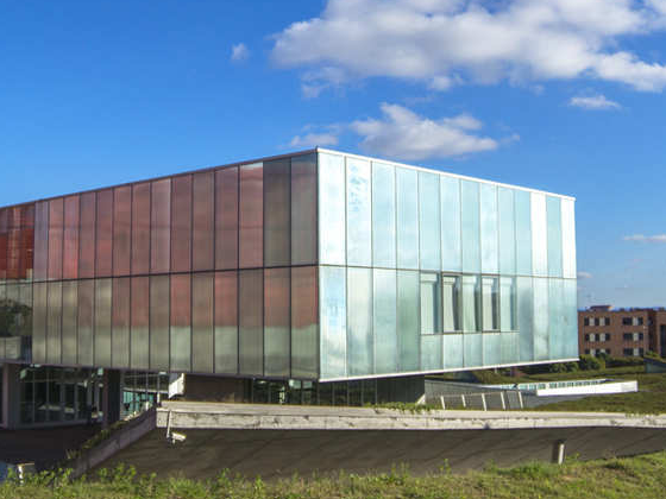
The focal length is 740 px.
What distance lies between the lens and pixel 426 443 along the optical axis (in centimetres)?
1962

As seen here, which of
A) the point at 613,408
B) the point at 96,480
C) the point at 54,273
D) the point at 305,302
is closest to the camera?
the point at 96,480

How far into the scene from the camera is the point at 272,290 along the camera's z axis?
23.7 metres

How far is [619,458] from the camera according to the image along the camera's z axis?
23.6 meters

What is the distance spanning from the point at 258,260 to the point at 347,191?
3.70m

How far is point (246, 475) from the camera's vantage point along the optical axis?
17955mm

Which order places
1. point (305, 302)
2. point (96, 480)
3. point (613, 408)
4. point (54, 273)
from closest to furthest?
point (96, 480) → point (305, 302) → point (613, 408) → point (54, 273)

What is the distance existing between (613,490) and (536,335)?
40.3ft

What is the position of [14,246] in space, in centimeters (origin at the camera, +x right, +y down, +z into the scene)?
(-1509, -15, 3521)

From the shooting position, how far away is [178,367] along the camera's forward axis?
26.6 m

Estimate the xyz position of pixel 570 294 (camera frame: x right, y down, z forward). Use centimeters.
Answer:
(1025, 193, 3165)

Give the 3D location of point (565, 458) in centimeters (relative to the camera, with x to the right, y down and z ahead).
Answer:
(711, 638, 2248)

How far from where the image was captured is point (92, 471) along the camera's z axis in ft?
58.0

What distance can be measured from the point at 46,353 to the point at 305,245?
51.5 ft

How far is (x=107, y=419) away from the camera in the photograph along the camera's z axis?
32.9m

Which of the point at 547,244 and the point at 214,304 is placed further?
the point at 547,244

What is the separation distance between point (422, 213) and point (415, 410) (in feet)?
28.1

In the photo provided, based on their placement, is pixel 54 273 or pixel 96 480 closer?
pixel 96 480

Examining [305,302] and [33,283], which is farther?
[33,283]

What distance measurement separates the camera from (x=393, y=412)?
19.0 m

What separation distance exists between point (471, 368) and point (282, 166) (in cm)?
1077

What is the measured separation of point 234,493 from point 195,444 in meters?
2.65

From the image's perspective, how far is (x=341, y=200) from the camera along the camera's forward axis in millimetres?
23415
